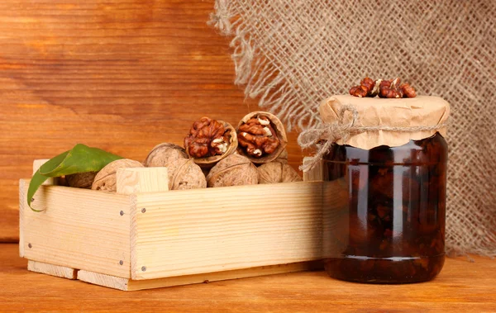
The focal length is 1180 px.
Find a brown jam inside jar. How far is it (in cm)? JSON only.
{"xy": [387, 212], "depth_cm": 81.1}
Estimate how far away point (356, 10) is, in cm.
96.8
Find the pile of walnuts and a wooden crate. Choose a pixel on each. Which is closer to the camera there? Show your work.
Pile of walnuts: at (212, 156), depth ≈ 88.4 cm
Wooden crate: at (170, 232), depth ≈ 80.3 cm
Comparison: 80.3 < 88.4
Closer to the camera: wooden crate
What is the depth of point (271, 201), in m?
0.847
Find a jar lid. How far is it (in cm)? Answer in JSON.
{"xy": [387, 118], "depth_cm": 80.8}
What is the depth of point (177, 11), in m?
1.018
